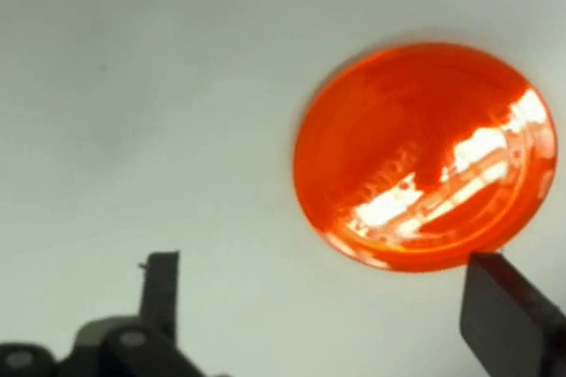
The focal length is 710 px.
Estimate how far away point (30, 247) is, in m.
0.223
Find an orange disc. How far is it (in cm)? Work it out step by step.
Position in the image: (413, 138)
Opposite edges: (292, 158), (557, 158)
Apparent size = 557 - 292 = 265 px
Actual size ≈ 7.0 cm
Distance from the camera = focal length * actual size / apparent size = 710 * 7.0 / 265 = 18.8 cm
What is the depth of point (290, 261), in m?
0.216
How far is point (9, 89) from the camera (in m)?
0.197
